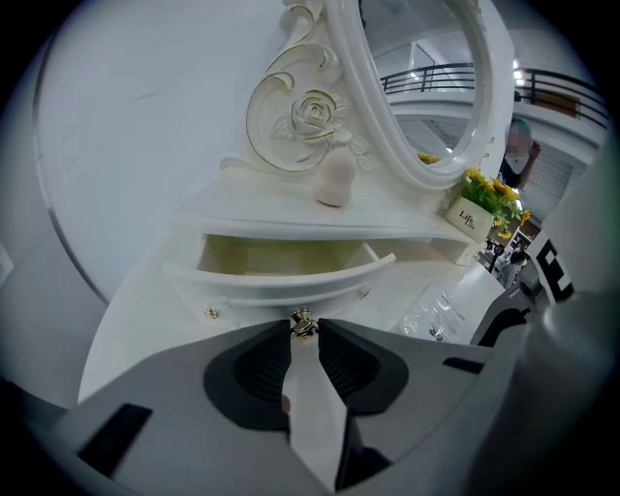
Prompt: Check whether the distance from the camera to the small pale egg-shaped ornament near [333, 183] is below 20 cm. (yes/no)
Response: Yes.

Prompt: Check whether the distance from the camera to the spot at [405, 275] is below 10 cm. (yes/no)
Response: No.

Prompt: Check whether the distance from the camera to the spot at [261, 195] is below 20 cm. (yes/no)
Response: Yes.

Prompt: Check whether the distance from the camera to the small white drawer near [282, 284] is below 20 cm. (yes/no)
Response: Yes.

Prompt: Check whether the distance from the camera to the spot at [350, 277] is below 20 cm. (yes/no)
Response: Yes.

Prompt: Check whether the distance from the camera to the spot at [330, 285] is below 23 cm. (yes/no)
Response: Yes.

